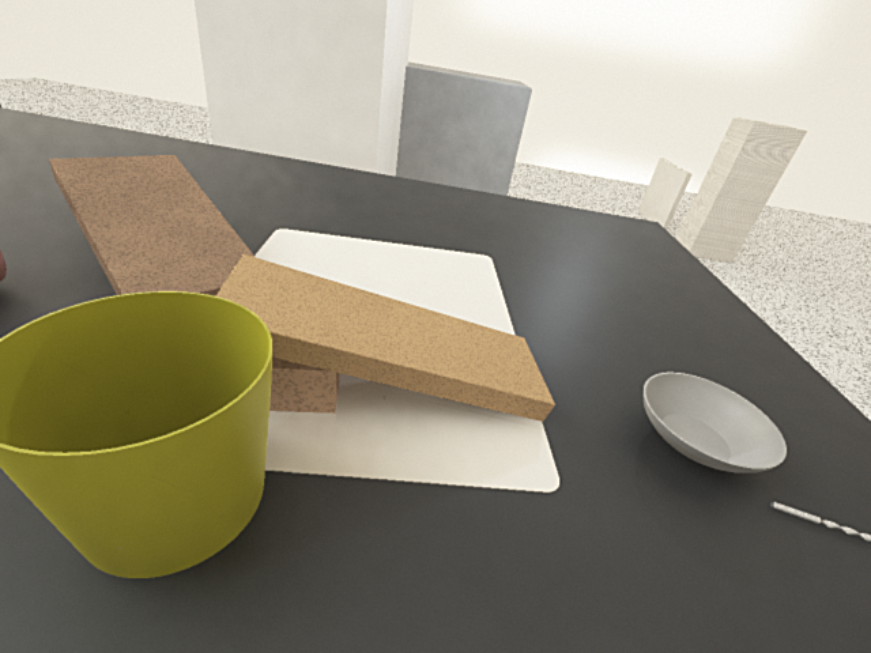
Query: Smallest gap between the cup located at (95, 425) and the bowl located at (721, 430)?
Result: Roughly 0.230 m
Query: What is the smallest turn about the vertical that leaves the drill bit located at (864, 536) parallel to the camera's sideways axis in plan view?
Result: Roughly 19°
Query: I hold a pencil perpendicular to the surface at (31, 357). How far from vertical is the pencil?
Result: Roughly 85°
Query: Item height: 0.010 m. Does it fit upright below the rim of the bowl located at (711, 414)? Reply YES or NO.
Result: YES
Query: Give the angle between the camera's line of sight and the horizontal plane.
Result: Roughly 33°
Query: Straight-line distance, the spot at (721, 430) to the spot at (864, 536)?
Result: Roughly 0.086 m
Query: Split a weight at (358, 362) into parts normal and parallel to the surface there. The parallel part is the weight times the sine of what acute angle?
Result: Roughly 89°
